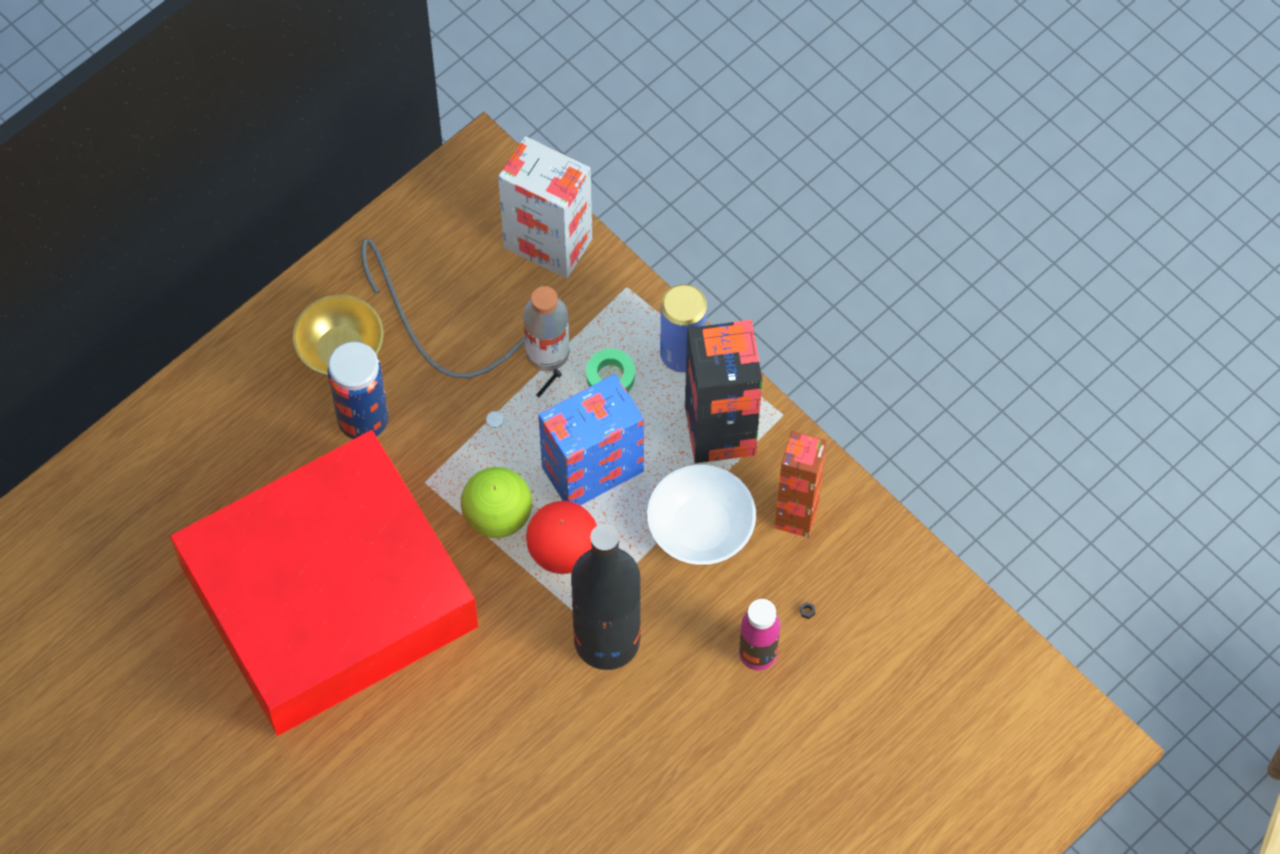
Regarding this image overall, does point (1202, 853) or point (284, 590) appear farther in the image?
point (1202, 853)

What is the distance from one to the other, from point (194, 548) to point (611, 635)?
484 mm

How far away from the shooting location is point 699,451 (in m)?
3.700

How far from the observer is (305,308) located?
3.774 metres

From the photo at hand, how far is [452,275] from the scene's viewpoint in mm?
3835

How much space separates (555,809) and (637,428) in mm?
438

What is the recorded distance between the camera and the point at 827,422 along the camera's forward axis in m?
4.550

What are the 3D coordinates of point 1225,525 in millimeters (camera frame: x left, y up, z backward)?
(-825, -139, -4484)

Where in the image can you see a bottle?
[606,602]

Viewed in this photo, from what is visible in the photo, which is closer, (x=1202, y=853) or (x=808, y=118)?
(x=1202, y=853)

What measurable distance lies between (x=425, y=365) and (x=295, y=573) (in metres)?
0.342

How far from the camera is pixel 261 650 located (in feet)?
11.607

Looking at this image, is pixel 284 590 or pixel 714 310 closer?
pixel 284 590

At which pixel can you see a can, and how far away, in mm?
[676, 321], 3661 mm

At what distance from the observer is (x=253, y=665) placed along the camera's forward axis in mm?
3530

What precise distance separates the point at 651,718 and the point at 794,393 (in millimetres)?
1062

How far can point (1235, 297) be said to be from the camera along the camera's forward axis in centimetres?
463.5

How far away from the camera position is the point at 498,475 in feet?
11.957

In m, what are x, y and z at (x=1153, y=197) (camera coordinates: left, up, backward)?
(-0.759, 0.339, -4.705)
